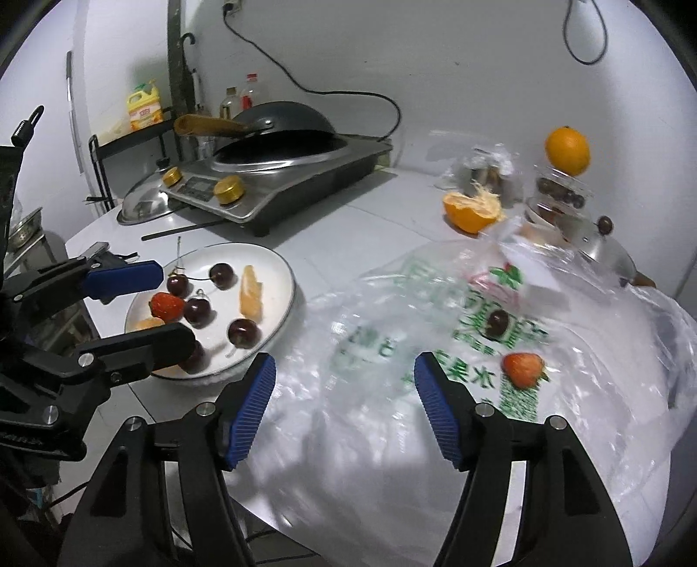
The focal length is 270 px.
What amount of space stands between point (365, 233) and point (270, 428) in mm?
287

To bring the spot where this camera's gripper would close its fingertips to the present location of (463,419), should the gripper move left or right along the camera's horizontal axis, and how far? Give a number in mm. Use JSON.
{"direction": "right", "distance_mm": 36}

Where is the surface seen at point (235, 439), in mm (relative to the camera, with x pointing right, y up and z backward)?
(-33, -46, -65)

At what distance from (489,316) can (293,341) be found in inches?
7.31

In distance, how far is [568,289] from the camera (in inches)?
6.94

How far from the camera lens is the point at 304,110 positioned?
1.598 ft

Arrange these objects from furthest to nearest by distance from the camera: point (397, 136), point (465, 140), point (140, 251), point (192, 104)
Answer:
point (192, 104) → point (397, 136) → point (465, 140) → point (140, 251)

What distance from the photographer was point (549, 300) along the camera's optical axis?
0.19 meters

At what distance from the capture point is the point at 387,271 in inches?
9.61

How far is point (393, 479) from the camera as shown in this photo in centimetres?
14.4

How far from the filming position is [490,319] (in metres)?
0.23

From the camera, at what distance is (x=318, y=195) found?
1.423 feet

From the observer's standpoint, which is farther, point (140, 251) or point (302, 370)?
point (140, 251)

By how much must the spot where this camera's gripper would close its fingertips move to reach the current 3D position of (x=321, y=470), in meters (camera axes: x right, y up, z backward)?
(-0.017, -0.089, -0.020)

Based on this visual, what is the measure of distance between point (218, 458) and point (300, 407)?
0.439 feet

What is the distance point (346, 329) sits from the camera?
23.3 centimetres

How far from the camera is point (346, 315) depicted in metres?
0.24

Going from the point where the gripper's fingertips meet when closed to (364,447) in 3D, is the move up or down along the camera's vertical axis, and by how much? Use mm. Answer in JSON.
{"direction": "down", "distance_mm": 77}

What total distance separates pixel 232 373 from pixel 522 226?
0.27 m

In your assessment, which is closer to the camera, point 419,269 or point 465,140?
point 419,269

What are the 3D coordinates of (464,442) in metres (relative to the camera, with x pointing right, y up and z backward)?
(0.035, -0.046, -0.062)

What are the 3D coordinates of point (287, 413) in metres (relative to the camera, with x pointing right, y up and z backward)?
(-0.042, -0.095, -0.180)

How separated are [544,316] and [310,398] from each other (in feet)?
0.76

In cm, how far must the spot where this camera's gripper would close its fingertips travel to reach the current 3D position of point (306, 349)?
9.9

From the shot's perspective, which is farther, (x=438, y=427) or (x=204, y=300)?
(x=204, y=300)

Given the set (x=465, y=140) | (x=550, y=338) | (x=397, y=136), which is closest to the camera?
(x=550, y=338)

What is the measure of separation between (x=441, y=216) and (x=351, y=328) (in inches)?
11.65
